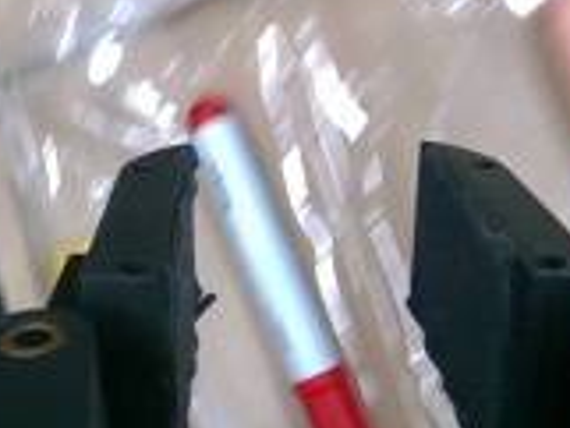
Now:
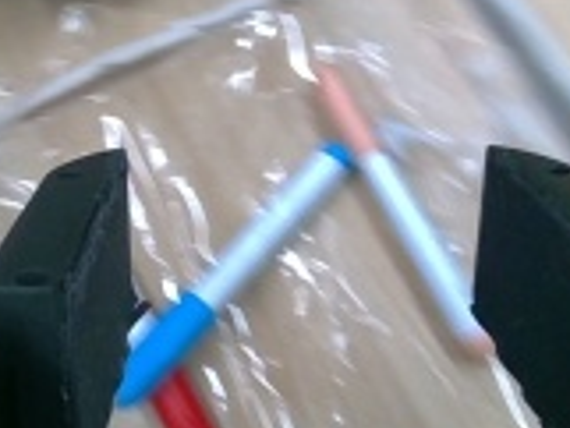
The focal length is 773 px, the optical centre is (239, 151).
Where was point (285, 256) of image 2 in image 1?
hidden
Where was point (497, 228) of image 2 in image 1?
on the gripper
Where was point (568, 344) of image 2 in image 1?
on the gripper
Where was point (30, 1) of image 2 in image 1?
out of view
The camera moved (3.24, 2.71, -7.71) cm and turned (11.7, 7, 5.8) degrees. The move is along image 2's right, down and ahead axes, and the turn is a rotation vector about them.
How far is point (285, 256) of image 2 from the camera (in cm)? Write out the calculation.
Match in image 1: hidden, so can't triangulate
Depth ≈ 31.2 cm
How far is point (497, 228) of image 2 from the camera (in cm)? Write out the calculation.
Match in image 1: it moves with the camera, so can't triangulate
Depth ≈ 9.7 cm
